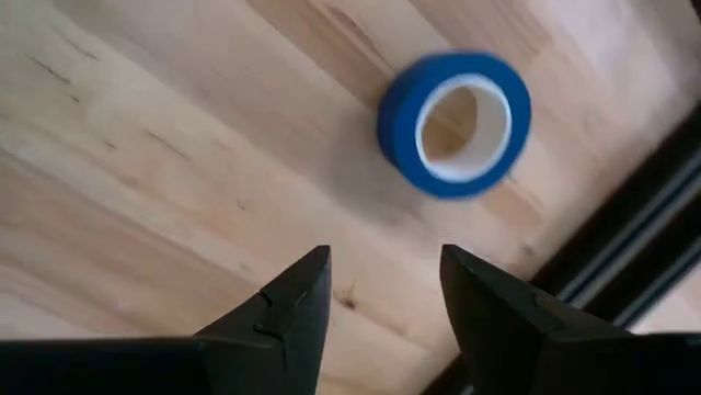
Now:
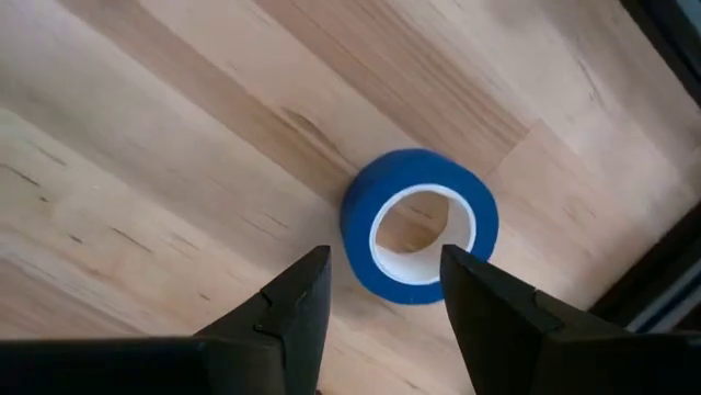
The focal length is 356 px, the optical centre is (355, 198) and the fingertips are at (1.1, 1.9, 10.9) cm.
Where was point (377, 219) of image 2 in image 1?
[421, 116]
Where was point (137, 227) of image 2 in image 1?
[175, 132]
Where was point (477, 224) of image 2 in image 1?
[513, 117]
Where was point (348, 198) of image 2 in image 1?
[387, 102]
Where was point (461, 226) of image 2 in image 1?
[495, 122]
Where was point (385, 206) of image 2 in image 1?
[428, 102]
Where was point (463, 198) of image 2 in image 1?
[501, 90]
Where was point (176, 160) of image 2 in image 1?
[216, 57]
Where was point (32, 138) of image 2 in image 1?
[61, 27]
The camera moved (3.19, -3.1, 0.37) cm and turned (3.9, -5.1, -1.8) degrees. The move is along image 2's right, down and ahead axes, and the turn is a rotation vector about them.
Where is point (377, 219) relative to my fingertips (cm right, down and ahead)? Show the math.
In image 1: (421, 116)
Lens distortion: small
With the camera's turn undone = (421, 116) rotated by (-3.9, 5.1, 1.8) degrees = (456, 142)
Parallax in x = 456 - 377 = 79 px
Pixels from centre = 456 - 355 = 101 px
Depth = (focal length * move right - pixels from centre * move ahead) / parallax = (356 * 3.19 - 101 * 0.37) / 79 = (1135.64 - 37.37) / 79 = 1098.27 / 79 = 13.9 cm
Right of the camera = (x - centre x) * depth / focal length = (377 - 355) * 13.9 / 356 = 0.9 cm
Down from the camera = (y - centre y) * depth / focal length = (219 - 198) * 13.9 / 356 = 0.8 cm
Offset = (right, down, depth) - fingertips = (0.9, 0.8, 13.9) - (1.1, 1.9, 10.9) = (-0.2, -1.1, 3.0) cm
If I closed now, would that point be between the fingertips? no
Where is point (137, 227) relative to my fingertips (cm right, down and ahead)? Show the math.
In image 1: (175, 132)
Lens distortion: small
With the camera's turn undone = (175, 132) rotated by (-3.9, 5.1, 1.8) degrees = (216, 154)
Parallax in x = 216 - 137 = 79 px
Pixels from centre = 216 - 355 = -139 px
Depth = (focal length * move right - pixels from centre * move ahead) / parallax = (356 * 3.19 - (-139) * 0.37) / 79 = (1135.64 - (-51.43)) / 79 = 1187.07 / 79 = 15.0 cm
Right of the camera ≈ -9.3 cm
Down from the camera ≈ 1.2 cm
Offset = (right, down, depth) - fingertips = (-9.3, 1.2, 15.0) - (1.1, 1.9, 10.9) = (-10.4, -0.7, 4.1) cm
If I closed now, would that point be between the fingertips? no
